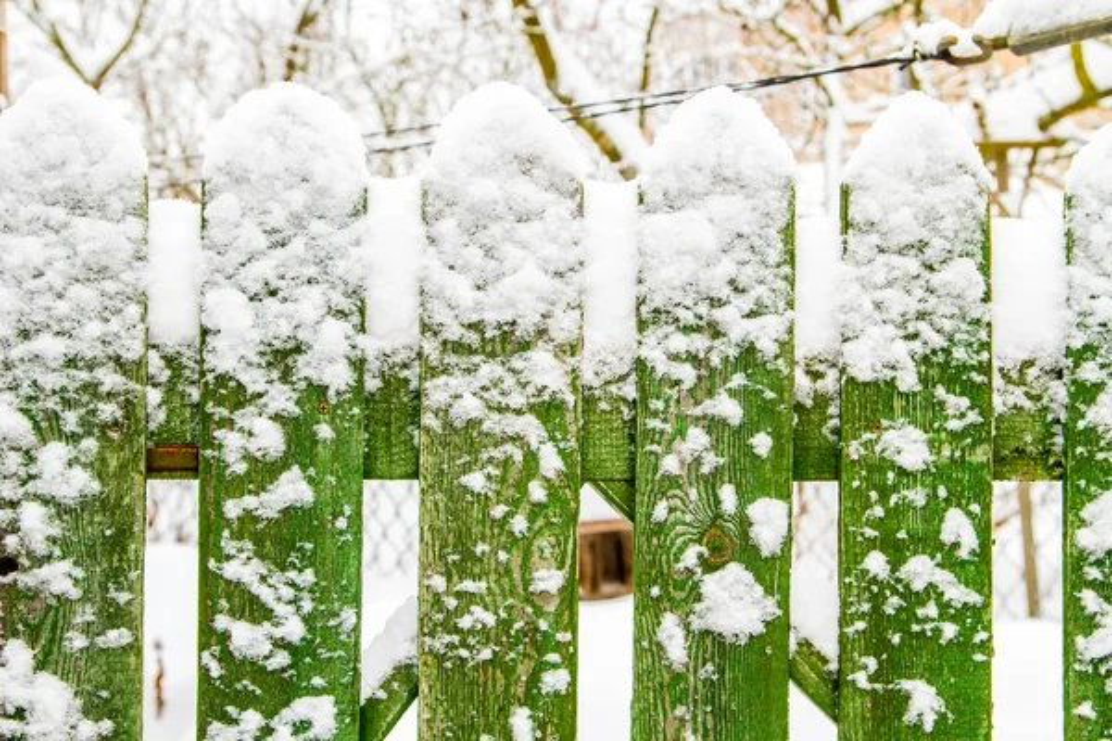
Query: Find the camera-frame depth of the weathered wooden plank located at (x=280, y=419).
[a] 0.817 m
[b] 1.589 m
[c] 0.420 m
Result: [a]
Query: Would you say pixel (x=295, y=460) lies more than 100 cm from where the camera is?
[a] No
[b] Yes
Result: [a]
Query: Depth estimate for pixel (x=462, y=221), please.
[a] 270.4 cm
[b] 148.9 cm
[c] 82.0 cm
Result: [c]
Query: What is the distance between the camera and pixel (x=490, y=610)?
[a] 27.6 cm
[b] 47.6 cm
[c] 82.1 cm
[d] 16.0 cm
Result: [c]
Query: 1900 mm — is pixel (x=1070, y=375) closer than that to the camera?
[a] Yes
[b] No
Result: [a]
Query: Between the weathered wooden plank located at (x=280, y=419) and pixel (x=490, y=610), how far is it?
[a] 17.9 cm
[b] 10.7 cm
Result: [a]
